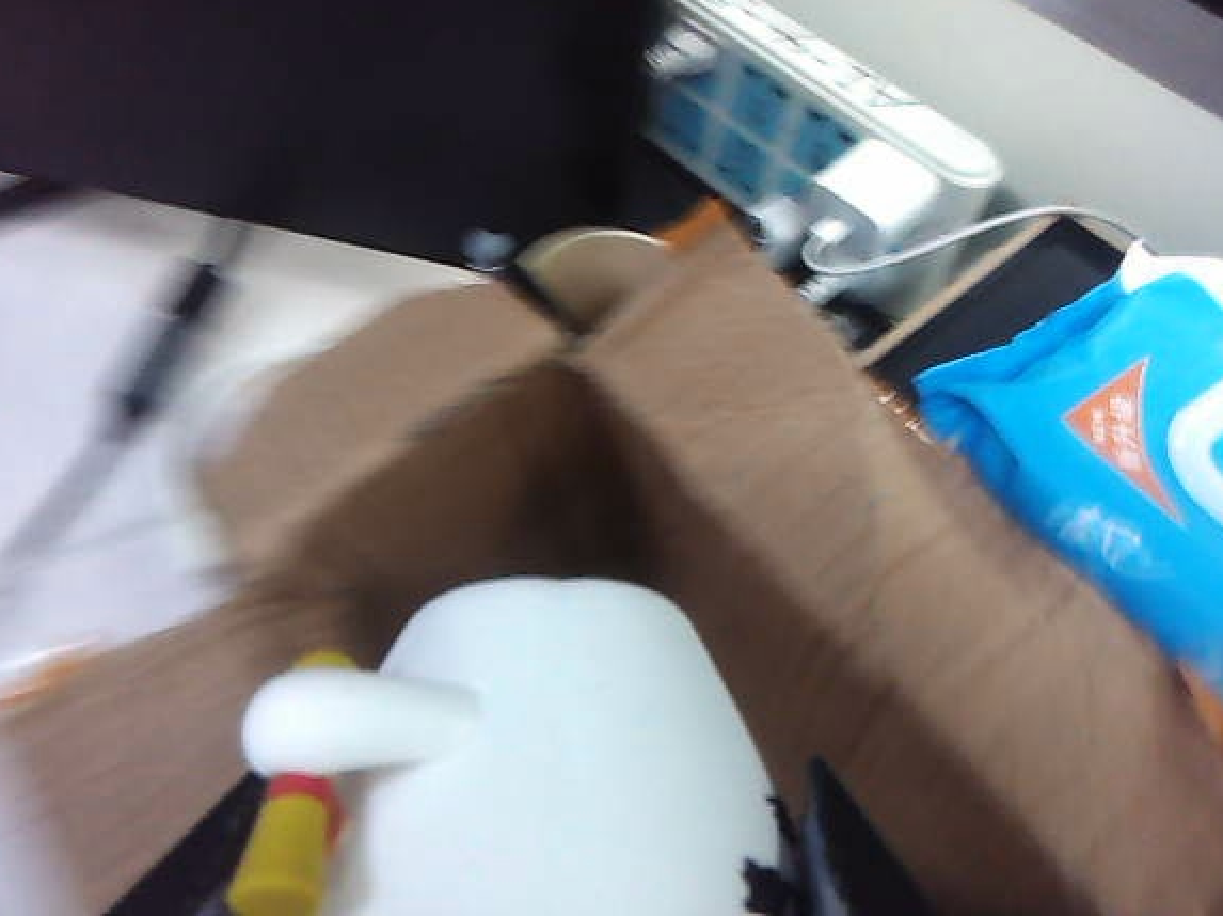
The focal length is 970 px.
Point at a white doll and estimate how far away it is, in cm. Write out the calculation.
Pixel: (568, 767)
Opposite edges: (244, 747), (754, 747)
Size in pixels = 754 − 244 = 510 px
Real size ≈ 4.6 cm
Distance = focal length × real size / size in pixels = 970 × 4.6 / 510 = 8.7 cm
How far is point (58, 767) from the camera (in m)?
0.213
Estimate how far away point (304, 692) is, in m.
0.080
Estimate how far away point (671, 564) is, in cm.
26.0
